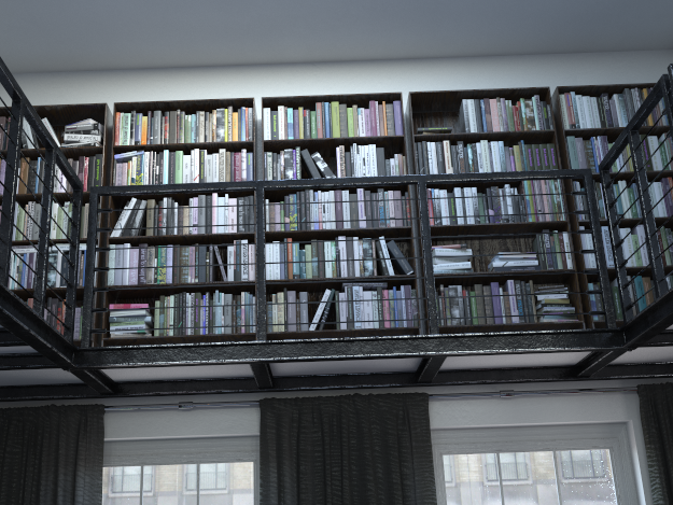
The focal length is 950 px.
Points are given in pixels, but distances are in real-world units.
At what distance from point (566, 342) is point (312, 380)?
1503mm

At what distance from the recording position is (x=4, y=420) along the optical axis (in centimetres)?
535

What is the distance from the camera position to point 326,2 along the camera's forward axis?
543 centimetres

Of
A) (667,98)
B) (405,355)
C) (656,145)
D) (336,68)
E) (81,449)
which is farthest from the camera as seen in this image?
(336,68)

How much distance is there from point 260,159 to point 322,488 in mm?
1984

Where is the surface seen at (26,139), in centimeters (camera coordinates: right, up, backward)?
(-187, 68, -566)

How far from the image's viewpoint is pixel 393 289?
5.41 m

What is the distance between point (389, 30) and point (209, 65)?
1.20 meters

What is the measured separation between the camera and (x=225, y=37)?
5752 millimetres

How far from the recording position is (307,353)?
4.63m

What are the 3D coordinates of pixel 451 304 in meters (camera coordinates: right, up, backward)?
(0.64, -0.28, -5.39)

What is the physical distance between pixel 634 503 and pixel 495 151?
2102 mm

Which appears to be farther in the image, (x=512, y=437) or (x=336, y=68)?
(x=336, y=68)

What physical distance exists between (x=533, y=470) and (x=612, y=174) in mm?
1746

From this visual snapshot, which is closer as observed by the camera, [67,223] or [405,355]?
[405,355]

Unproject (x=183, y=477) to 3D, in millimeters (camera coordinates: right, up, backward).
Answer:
(-863, -1259, -5507)

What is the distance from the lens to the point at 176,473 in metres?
5.51

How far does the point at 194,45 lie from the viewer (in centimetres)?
584

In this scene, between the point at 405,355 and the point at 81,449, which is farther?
the point at 81,449

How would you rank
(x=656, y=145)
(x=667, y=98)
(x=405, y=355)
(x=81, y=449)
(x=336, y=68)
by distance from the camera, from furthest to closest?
(x=336, y=68)
(x=656, y=145)
(x=81, y=449)
(x=405, y=355)
(x=667, y=98)

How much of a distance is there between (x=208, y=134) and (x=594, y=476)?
9.69 feet

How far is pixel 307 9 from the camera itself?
18.0 feet

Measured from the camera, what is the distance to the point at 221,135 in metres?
5.67
